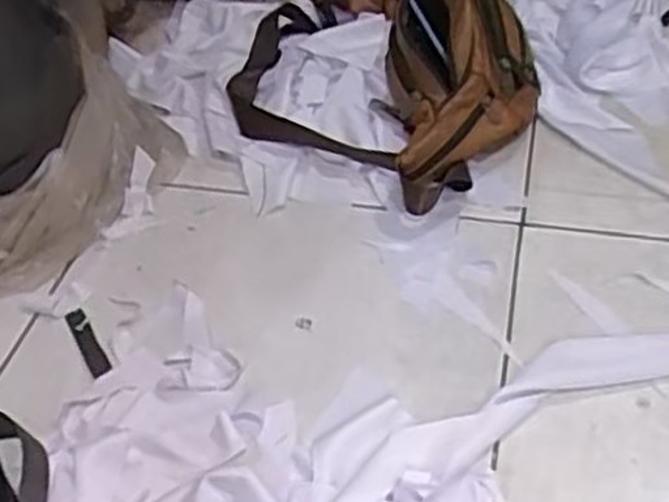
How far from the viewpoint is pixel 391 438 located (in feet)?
2.135

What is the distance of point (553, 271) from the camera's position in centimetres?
77.9

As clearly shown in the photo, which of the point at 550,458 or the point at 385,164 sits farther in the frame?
the point at 385,164

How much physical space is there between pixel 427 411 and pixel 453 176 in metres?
0.254

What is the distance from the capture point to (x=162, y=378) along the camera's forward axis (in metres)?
0.712

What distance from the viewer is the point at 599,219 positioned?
816 mm

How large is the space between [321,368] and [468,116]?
29.7 centimetres

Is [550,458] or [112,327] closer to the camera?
[550,458]

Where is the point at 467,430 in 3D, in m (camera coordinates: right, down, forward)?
(0.097, 0.131, 0.655)

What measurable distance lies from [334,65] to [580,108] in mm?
271

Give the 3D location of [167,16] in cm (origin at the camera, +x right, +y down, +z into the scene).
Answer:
(-22.3, -31.4, 118.8)

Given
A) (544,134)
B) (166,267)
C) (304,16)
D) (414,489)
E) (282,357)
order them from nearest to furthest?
(414,489) → (282,357) → (166,267) → (544,134) → (304,16)

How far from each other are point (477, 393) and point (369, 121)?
358mm

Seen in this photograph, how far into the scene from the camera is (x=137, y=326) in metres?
0.761

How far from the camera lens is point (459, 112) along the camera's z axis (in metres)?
0.865

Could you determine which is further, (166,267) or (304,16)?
(304,16)

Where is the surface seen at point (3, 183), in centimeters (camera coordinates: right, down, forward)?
(-30.0, -6.2, 81.3)

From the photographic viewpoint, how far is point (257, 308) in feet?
2.529

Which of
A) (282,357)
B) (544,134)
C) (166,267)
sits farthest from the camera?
(544,134)

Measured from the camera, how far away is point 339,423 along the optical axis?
0.667m

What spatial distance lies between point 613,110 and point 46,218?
571mm

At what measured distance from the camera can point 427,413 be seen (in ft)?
2.198

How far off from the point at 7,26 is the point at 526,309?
50.9 cm
